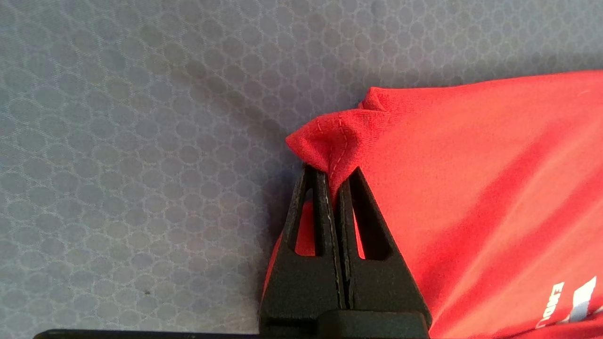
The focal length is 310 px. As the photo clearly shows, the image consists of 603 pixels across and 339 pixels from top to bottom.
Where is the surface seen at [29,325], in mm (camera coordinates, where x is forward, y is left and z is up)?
(109, 97, -55)

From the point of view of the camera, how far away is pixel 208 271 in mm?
127

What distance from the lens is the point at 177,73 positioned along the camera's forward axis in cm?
10.5

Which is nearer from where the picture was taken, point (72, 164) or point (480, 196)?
point (72, 164)

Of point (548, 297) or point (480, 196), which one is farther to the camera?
point (548, 297)

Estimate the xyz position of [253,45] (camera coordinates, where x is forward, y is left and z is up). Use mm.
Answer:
(110, 17, 46)

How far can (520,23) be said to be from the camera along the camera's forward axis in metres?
0.147

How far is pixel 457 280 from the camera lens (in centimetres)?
15.6

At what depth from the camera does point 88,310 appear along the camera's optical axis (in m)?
0.114

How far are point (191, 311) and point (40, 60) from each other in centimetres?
10.5

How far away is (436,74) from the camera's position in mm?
137

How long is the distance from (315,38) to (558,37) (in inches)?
5.45

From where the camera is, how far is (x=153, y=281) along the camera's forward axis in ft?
0.394

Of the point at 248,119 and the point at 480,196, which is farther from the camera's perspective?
the point at 480,196

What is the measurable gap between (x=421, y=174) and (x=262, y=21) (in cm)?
9.2

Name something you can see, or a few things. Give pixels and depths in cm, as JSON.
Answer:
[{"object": "pinched red T-shirt", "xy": [471, 188], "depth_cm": 15.0}]

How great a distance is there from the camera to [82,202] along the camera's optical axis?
0.106 meters

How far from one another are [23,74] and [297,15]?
0.294 feet
